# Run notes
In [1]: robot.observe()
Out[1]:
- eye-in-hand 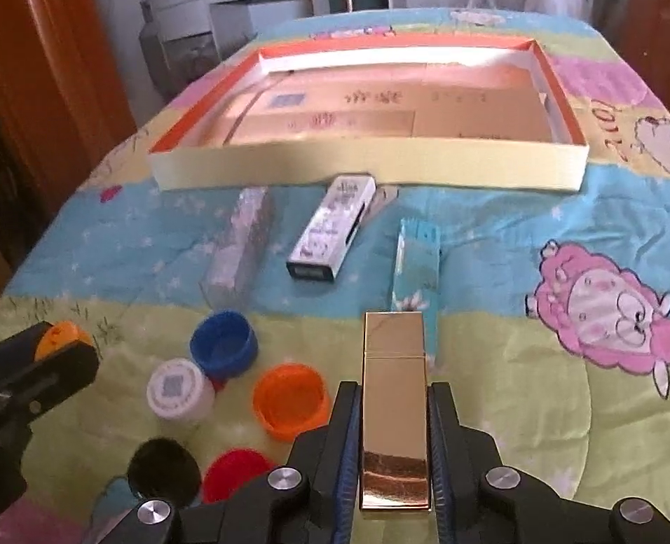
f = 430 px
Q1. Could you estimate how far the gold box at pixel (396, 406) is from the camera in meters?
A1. 0.105 meters

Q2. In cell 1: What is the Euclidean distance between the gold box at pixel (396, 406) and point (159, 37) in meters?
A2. 2.276 meters

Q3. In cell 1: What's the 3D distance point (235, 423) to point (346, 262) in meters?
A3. 0.097 meters

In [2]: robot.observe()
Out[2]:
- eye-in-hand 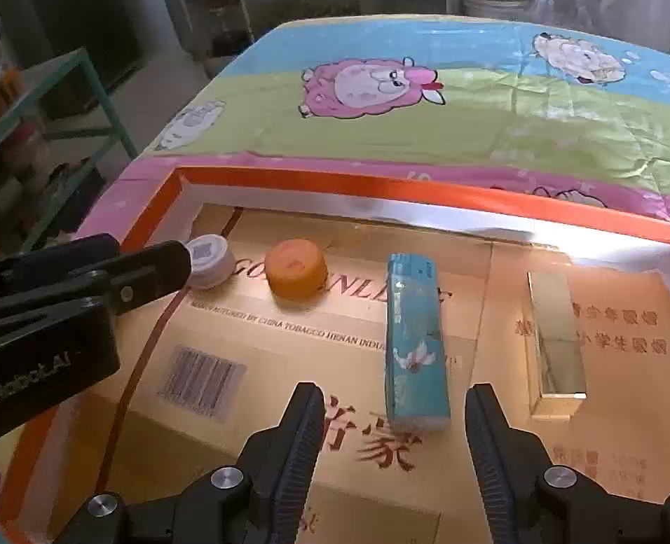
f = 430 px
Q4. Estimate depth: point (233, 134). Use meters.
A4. 0.319 meters

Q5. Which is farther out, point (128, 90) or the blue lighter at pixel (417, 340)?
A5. point (128, 90)

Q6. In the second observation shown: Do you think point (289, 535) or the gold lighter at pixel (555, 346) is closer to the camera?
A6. point (289, 535)

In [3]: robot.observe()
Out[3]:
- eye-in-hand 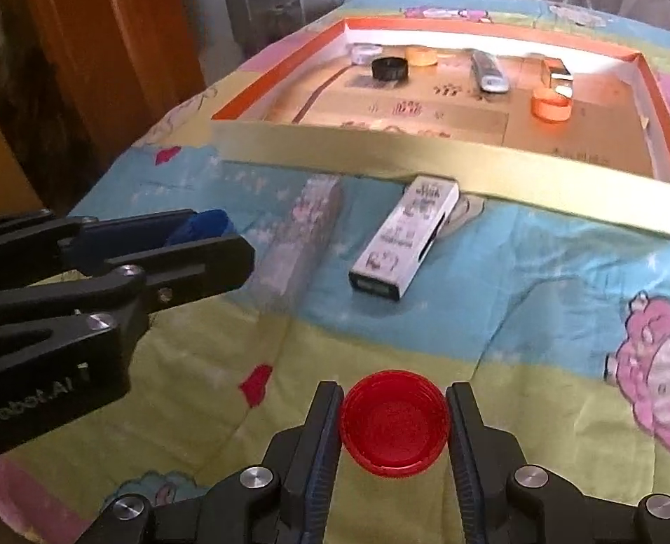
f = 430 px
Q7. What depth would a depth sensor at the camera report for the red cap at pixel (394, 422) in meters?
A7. 0.111 meters

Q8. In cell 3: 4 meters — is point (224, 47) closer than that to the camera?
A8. yep

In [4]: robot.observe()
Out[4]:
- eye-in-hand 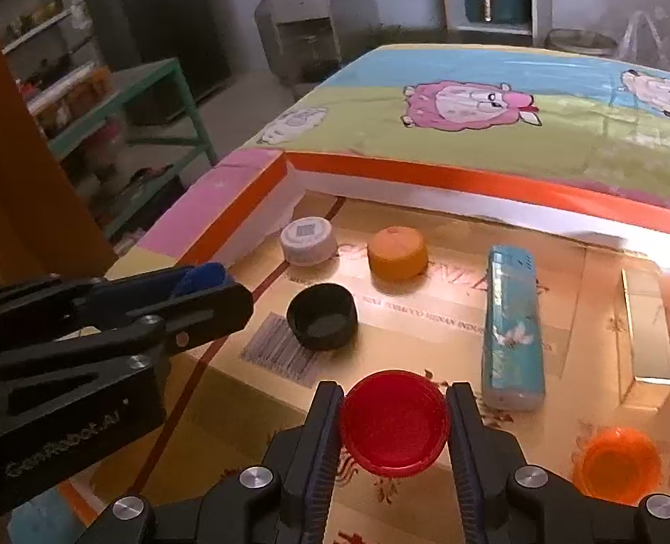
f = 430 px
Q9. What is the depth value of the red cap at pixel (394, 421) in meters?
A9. 0.112 meters

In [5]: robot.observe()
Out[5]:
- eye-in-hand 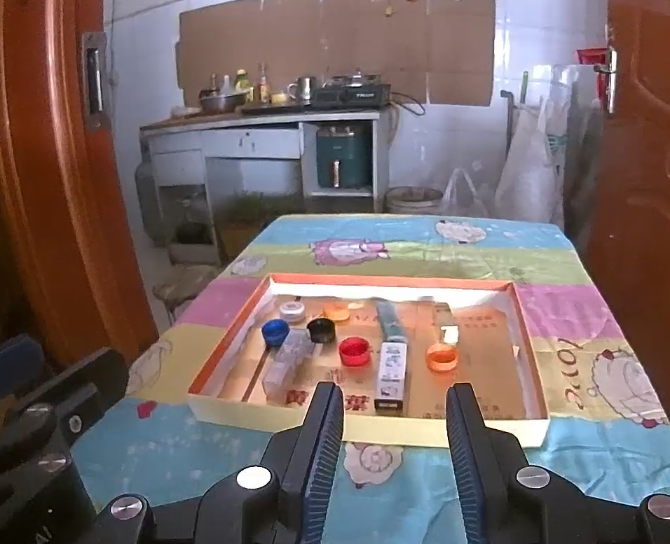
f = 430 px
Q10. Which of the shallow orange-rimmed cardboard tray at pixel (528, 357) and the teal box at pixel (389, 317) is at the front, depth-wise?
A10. the shallow orange-rimmed cardboard tray

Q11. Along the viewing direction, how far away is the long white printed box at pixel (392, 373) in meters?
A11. 0.377 meters

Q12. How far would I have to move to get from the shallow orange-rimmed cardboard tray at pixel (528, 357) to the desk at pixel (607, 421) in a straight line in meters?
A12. 0.098 meters

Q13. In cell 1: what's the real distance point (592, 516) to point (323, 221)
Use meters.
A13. 0.197 meters

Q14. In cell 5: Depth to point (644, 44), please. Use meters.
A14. 0.670 meters

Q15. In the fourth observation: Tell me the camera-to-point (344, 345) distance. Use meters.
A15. 0.184 meters

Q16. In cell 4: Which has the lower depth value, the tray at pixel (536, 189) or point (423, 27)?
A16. the tray at pixel (536, 189)

